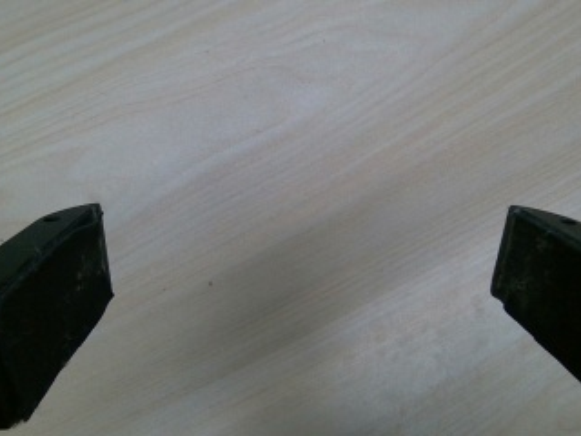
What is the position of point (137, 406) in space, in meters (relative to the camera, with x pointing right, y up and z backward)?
(-0.059, -0.073, -0.149)

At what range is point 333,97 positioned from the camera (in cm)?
17.0

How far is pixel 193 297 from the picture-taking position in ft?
0.512

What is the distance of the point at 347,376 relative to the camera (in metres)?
0.154

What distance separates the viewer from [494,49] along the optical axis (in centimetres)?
17.6

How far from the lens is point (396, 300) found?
6.27 inches

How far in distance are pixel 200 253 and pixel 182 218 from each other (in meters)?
0.016

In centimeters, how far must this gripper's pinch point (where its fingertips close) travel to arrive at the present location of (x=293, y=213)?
5.1

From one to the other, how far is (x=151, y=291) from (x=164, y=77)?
9.1 centimetres

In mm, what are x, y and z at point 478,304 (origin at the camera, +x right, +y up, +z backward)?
(75, -35, -161)

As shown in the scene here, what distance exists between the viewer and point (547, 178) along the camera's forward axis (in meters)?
0.169

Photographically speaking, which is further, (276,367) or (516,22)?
(516,22)

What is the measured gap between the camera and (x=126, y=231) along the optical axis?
0.159m

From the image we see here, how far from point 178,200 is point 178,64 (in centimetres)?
6.0

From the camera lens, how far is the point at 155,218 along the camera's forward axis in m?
0.160

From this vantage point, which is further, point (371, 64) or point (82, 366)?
point (371, 64)

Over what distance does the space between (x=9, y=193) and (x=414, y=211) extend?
0.169 m

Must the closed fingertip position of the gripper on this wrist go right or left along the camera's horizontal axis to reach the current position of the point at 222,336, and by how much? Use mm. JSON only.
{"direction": "left", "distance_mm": 32}

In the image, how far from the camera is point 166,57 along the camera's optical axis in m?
0.170

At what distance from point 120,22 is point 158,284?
0.383ft

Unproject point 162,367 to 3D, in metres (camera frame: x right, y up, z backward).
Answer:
(-0.050, -0.059, -0.152)

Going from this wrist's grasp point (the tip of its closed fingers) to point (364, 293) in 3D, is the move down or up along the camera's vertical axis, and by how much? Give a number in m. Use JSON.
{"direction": "down", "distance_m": 0.028}

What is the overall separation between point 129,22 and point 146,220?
0.294ft

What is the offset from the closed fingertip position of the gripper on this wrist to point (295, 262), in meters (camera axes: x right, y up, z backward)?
(-0.004, -0.016, -0.048)

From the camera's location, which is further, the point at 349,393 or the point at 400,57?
the point at 400,57
